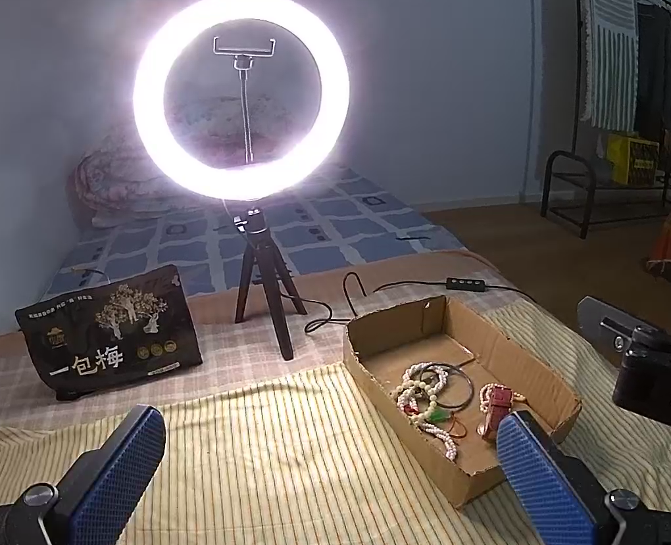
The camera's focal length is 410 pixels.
the spot at pixel (x=591, y=93) / the black snack bag at (x=108, y=334) distance	7.0 ft
additional distance the spot at pixel (x=591, y=93) beyond the black snack bag at (x=108, y=334)	3.6 ft
range delta the spot at pixel (x=497, y=187) minus the spot at pixel (x=606, y=33)	2.3 ft
